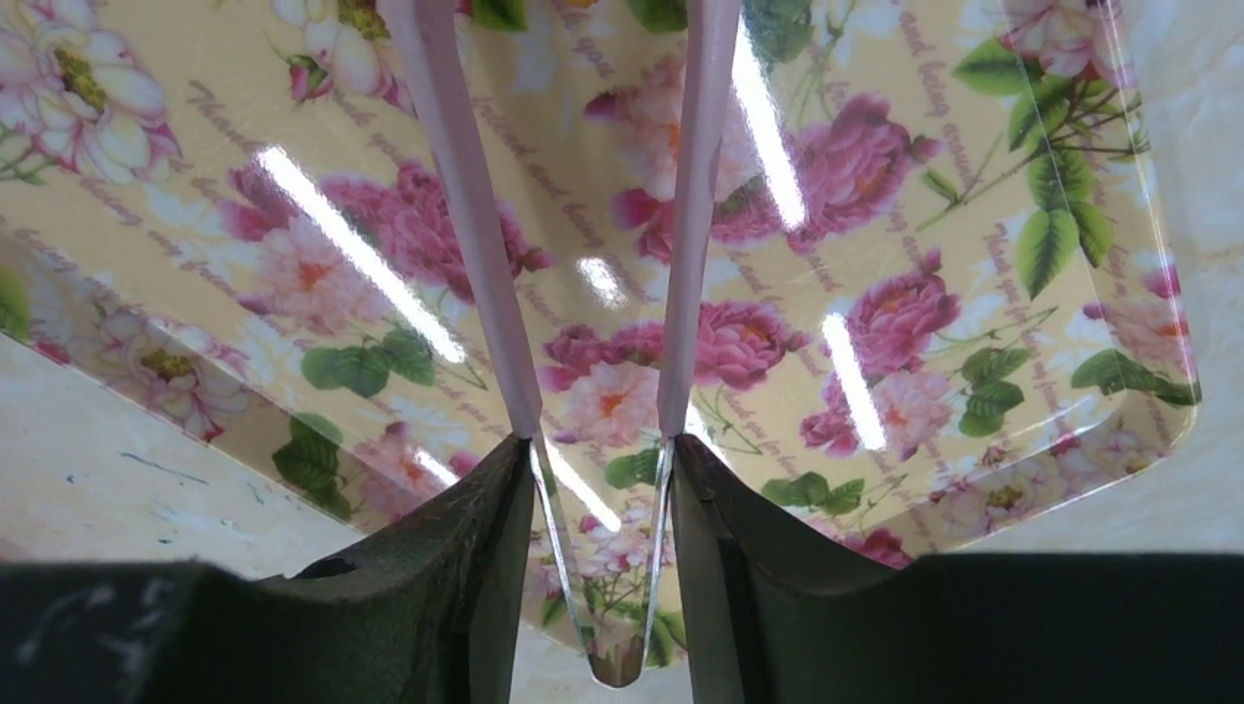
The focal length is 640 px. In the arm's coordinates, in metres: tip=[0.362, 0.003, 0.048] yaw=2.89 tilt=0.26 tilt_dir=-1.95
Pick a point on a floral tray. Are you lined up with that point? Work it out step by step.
Floral tray: at (939, 178)
Where the gripper would land: (603, 378)
Gap right in the image ≈ 0.075 m
Gap up in the image ≈ 0.054 m
Image right, in the arm's axes = (cos(yaw), sin(yaw)) = (cos(2.89), sin(2.89)) = (-0.969, 0.249)
Image up, in the arm's axes = (-sin(yaw), cos(yaw)) = (-0.249, -0.969)
Move = gap right · image right + gap up · image up = 0.075 · (-0.969, 0.249) + 0.054 · (-0.249, -0.969) = (-0.086, -0.034) m
Goal = tip + move = (0.362, 0.003) + (-0.086, -0.034) = (0.276, -0.031) m
Distance to move = √((-0.086)² + (-0.034)²) = 0.092 m
Lined up (within 0.02 m)? 0.092 ≥ 0.02, so no
